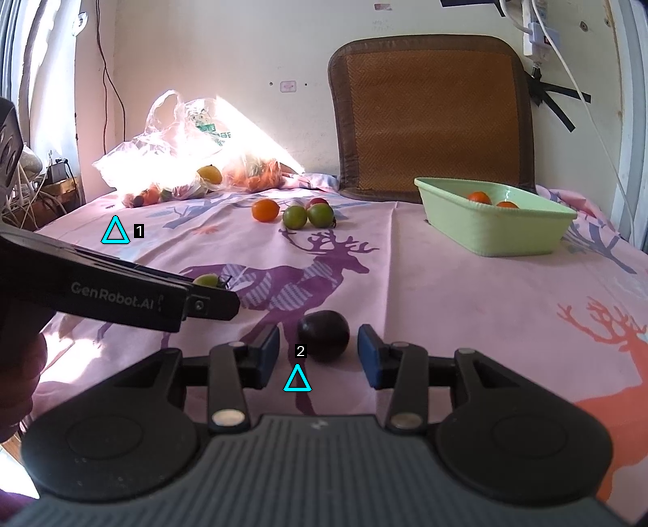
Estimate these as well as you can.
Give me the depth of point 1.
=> It's 37.2 centimetres away.
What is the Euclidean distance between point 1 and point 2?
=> About 38.0 centimetres, straight-line.
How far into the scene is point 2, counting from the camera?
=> Around 14.8 centimetres.
